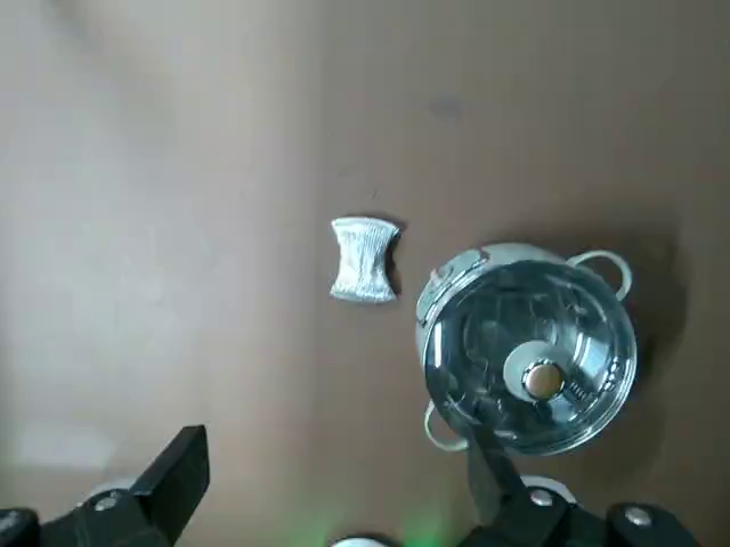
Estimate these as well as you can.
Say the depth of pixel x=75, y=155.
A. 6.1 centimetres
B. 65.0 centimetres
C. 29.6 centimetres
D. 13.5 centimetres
B. 65.0 centimetres
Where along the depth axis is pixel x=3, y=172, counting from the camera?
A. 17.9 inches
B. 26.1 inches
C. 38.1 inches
B. 26.1 inches
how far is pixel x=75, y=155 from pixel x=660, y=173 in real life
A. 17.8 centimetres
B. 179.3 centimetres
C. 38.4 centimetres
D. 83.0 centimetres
D. 83.0 centimetres
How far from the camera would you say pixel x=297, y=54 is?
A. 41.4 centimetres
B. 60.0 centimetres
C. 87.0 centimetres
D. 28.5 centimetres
B. 60.0 centimetres
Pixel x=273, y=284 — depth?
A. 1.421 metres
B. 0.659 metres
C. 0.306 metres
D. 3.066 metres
B. 0.659 metres
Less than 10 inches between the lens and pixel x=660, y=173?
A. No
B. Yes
A. No
